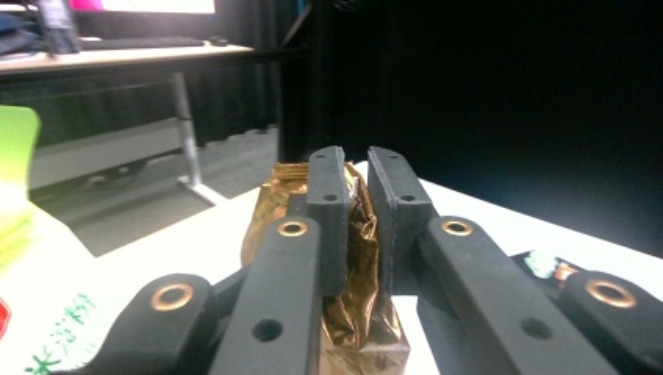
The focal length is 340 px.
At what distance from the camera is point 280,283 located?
0.060m

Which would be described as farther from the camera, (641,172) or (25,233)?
(641,172)

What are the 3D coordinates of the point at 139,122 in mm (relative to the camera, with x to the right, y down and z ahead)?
(-1016, -344, 1800)

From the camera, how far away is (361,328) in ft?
0.298

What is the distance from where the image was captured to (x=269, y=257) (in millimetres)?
67

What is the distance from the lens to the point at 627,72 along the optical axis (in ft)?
2.263

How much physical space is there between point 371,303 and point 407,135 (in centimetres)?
109.0

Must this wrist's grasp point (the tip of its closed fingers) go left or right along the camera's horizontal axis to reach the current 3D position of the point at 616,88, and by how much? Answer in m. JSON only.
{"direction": "right", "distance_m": 0.595}

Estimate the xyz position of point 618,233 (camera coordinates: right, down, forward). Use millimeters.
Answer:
(665, 108, 774)

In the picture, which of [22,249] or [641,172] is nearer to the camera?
[22,249]

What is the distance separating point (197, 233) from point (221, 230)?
27mm

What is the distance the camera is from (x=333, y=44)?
125.9 cm

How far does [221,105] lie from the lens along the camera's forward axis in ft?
7.130

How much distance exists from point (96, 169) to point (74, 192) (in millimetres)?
391

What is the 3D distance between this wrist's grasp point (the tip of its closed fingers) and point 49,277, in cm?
11.4

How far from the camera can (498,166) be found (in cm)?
93.3

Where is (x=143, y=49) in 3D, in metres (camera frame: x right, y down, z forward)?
(-0.655, -0.483, 1.178)

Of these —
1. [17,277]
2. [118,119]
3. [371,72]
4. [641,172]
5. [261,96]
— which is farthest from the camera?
[261,96]

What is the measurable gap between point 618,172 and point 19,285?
0.980m

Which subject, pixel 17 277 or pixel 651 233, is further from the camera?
pixel 651 233

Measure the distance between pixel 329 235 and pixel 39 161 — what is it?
162.0 cm

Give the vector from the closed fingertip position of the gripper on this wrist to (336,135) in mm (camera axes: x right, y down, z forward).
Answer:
(18, -220, 1281)

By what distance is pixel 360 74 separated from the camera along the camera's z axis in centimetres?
121.3

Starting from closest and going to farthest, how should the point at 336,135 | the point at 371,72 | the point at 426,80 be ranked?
the point at 426,80 → the point at 371,72 → the point at 336,135

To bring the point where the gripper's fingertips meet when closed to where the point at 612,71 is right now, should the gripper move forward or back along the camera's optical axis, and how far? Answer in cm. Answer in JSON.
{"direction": "forward", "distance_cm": 59.4}

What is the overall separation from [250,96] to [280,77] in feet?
3.548

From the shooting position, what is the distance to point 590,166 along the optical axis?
780 millimetres
